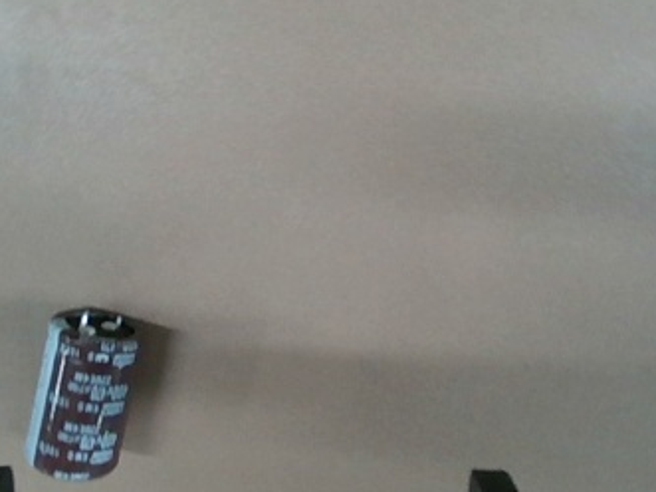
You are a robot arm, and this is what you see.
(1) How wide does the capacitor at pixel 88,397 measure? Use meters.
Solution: 0.027 m, roughly.
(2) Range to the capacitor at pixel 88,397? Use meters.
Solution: It's roughly 0.228 m from the lens.
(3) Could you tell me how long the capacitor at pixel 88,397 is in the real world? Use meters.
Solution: I'd say 0.052 m.
